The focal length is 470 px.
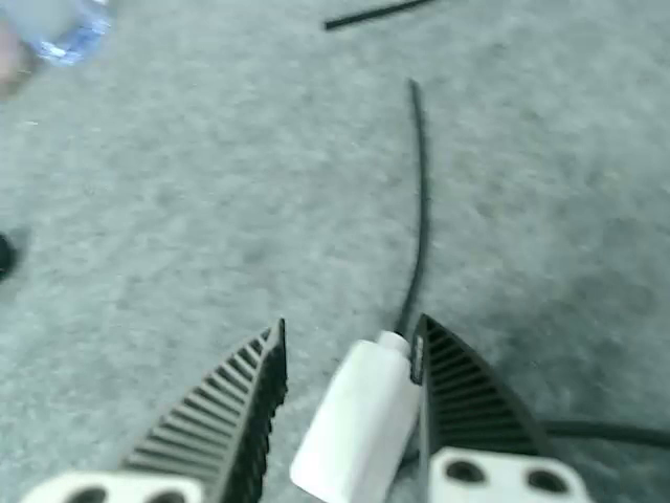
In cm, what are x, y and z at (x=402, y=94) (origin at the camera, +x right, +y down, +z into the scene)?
(3.4, -6.9, 21.1)

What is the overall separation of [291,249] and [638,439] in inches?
5.28

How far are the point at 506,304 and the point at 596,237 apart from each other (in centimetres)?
3.8

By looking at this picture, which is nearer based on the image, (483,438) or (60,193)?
(483,438)

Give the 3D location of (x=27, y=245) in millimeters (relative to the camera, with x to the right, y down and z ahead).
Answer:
(-158, -2, 252)

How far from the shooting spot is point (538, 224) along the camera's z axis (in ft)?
0.565

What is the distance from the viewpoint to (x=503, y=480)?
0.228 ft

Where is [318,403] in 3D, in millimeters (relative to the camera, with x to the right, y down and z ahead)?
(-3, 57, 175)

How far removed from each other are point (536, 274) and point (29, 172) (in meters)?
0.272

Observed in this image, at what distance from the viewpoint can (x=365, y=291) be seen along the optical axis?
18.4 cm

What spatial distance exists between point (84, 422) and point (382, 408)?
5.24 inches

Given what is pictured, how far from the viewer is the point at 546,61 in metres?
0.194

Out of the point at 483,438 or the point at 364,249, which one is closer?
the point at 483,438

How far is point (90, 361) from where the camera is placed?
0.692ft

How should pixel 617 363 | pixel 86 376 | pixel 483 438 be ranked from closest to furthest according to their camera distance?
pixel 483 438 < pixel 617 363 < pixel 86 376

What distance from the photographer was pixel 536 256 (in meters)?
0.169

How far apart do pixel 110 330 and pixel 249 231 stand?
0.077 meters

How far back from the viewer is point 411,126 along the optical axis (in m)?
0.204

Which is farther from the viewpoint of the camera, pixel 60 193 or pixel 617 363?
pixel 60 193

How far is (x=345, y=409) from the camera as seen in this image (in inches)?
5.74

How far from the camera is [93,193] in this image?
25.2 centimetres

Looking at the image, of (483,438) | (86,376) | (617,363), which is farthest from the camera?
(86,376)

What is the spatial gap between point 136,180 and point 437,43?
161mm
